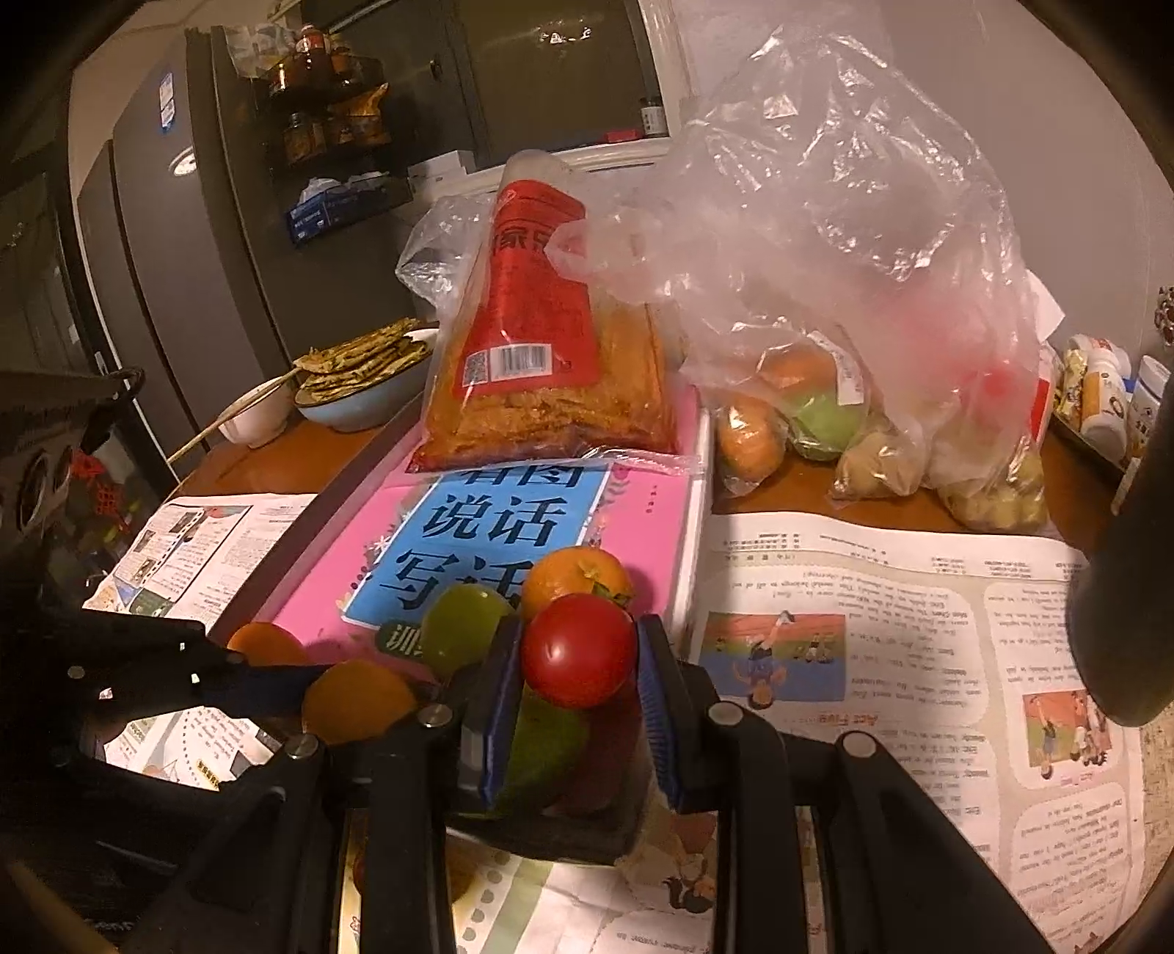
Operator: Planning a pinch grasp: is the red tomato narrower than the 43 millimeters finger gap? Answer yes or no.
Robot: Yes
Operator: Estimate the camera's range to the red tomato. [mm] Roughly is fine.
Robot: The depth at the red tomato is 106 millimeters.
